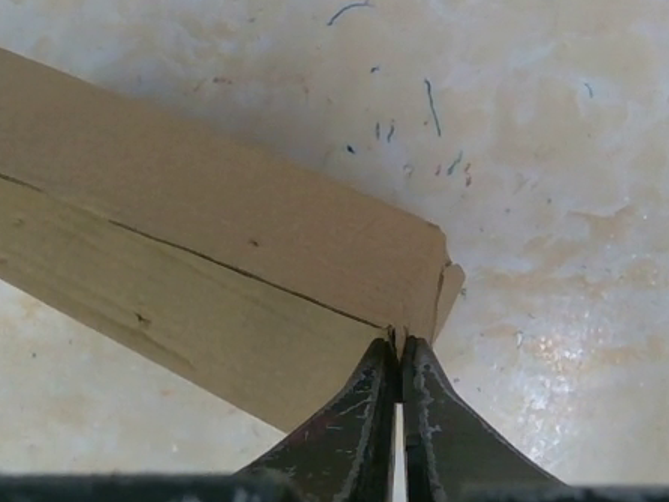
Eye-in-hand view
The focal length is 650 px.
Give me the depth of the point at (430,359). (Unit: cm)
12.6 cm
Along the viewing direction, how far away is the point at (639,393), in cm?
25.8 cm
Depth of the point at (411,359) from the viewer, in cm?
12.6 cm
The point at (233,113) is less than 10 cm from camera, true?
no
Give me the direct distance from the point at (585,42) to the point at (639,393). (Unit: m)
0.150 m
